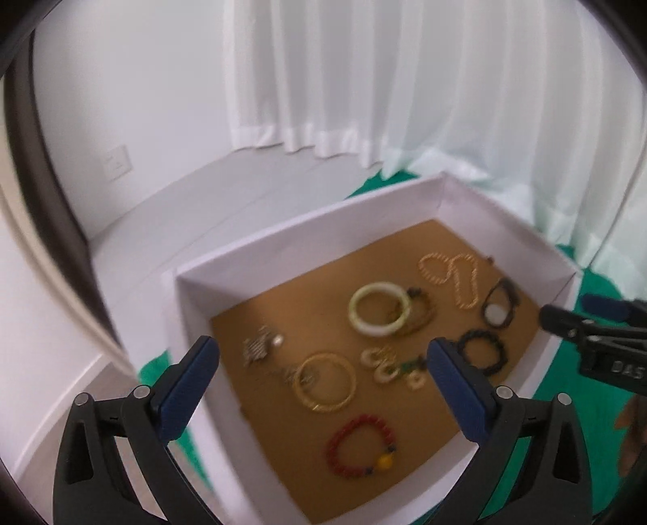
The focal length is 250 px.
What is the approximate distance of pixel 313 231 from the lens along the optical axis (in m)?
0.310

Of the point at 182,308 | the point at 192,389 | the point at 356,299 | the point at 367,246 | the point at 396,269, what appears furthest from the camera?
the point at 367,246

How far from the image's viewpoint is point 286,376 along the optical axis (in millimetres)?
223

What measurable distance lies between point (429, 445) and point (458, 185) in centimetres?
38.3

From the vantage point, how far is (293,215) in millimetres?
460

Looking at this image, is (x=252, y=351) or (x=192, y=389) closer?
(x=192, y=389)

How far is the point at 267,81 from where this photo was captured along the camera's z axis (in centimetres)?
61.4

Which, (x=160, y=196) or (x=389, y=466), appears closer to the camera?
(x=389, y=466)

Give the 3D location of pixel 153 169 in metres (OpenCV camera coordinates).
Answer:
(-0.520, -0.304, 0.603)

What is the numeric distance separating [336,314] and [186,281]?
171mm

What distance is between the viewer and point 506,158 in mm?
406

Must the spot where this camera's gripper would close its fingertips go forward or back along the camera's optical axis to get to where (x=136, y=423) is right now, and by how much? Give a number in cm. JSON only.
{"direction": "back", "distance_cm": 8.6}

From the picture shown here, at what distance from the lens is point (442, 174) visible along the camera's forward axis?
0.379 meters

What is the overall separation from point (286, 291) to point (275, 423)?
15.7 cm

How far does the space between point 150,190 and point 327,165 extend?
556 millimetres

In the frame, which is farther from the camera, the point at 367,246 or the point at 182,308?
the point at 367,246

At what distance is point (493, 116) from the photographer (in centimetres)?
37.3

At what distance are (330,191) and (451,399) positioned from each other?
0.503m

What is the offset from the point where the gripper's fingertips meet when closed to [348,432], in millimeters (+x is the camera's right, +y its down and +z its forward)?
(24, 110, 53)

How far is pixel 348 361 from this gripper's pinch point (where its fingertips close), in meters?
0.124

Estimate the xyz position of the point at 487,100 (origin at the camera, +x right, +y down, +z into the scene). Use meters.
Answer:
(0.360, -0.364, 0.361)

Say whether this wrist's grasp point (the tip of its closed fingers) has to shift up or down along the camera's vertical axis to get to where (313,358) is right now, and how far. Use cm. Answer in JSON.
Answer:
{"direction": "down", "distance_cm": 5.5}

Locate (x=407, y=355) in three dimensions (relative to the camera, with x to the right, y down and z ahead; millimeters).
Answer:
(90, 91, 240)

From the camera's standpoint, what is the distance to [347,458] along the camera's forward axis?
0.166 meters

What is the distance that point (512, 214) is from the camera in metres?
0.291

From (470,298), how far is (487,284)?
50 mm

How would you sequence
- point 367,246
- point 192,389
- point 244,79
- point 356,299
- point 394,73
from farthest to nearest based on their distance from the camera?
point 244,79 > point 394,73 > point 367,246 > point 356,299 > point 192,389
